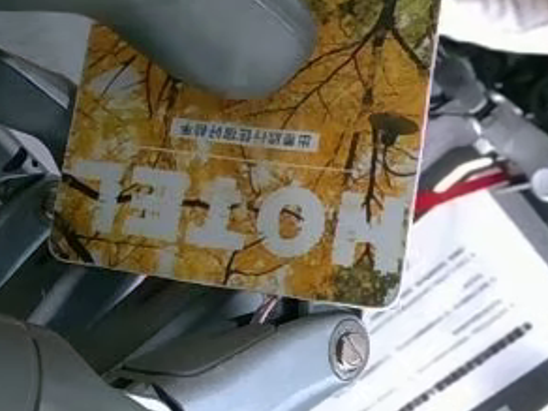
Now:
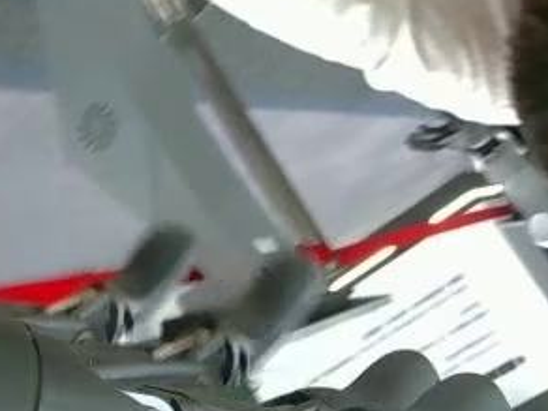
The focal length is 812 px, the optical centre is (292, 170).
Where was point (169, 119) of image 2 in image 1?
hidden
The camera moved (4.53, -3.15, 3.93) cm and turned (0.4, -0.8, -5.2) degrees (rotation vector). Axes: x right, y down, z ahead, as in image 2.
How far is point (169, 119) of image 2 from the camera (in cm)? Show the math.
In image 1: hidden, so can't triangulate
Estimated depth ≈ 146.6 cm
